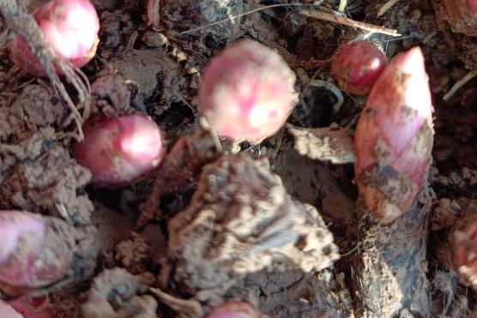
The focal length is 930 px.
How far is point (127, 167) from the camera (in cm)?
15.2
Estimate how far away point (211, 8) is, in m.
0.165
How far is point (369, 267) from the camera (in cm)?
15.9
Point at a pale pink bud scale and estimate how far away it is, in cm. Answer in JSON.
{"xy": [395, 138], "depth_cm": 14.7}
